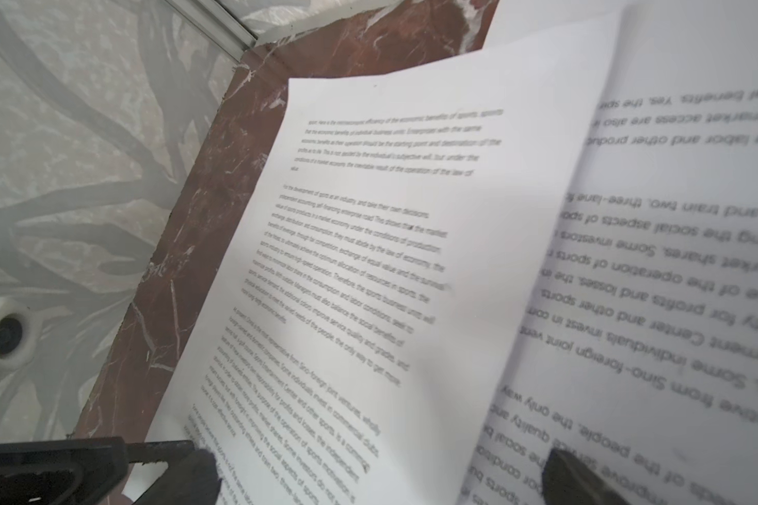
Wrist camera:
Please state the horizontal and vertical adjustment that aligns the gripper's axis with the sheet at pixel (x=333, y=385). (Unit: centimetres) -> It's 1.8 cm to the left and 2.9 cm down.
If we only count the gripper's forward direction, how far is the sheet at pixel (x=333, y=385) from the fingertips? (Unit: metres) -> The sheet at pixel (x=333, y=385): 0.057 m.
